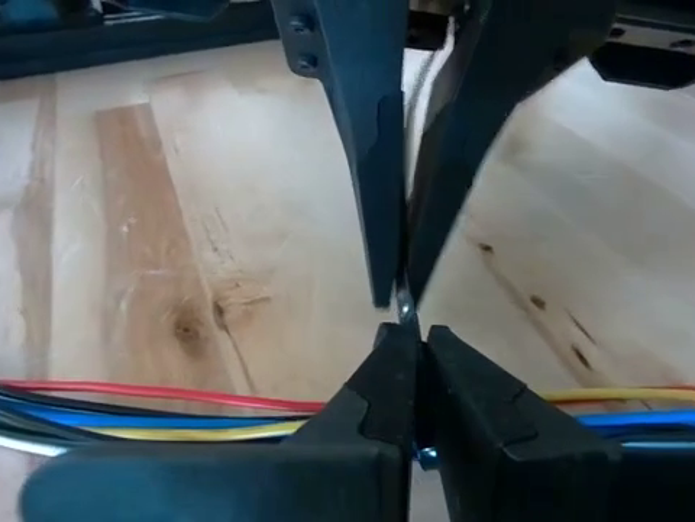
camera range gap pixel x=209, y=151 over pixel x=162, y=425	102 millimetres
measured depth of pixel x=380, y=60	105 millimetres
distant one of pixel x=652, y=245, pixel x=687, y=177	pixel x=687, y=177
